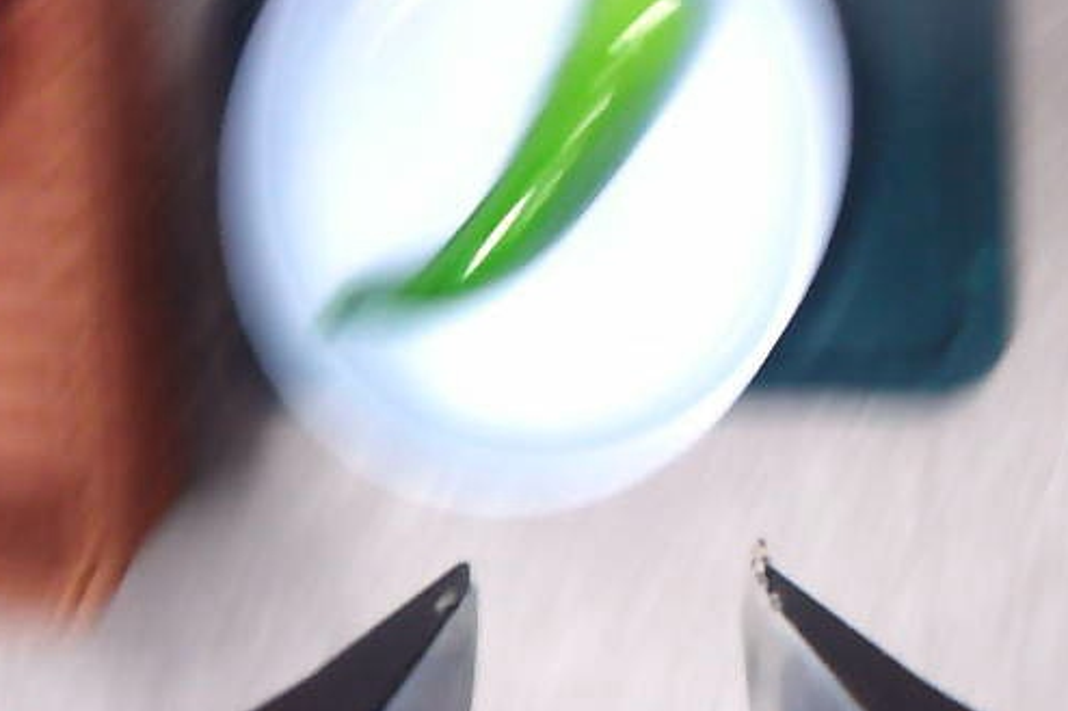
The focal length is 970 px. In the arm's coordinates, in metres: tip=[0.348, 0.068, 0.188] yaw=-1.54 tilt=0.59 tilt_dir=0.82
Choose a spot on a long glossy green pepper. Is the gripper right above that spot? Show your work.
Long glossy green pepper: at (641, 27)
Going straight down, the gripper lands at: (867, 524)
Error right in the picture ≈ -0.050 m
Error up in the picture ≈ 0.132 m
Picture right, in the arm's axes = (cos(yaw), sin(yaw)) = (cos(-1.54), sin(-1.54)) = (0.031, -1.000)
Picture up, in the arm's axes = (-sin(yaw), cos(yaw)) = (1.000, 0.031)
Move = error right * picture right + error up * picture up = -0.050 * (0.031, -1.000) + 0.132 * (1.000, 0.031) = (0.130, 0.054) m
Goal = tip + move = (0.348, 0.068) + (0.130, 0.054) = (0.478, 0.122) m
Length of the move = sqrt(0.130^2 + 0.054^2) = 0.141 m
Lined up (within 0.02 m)? 0.141 >= 0.02, so no
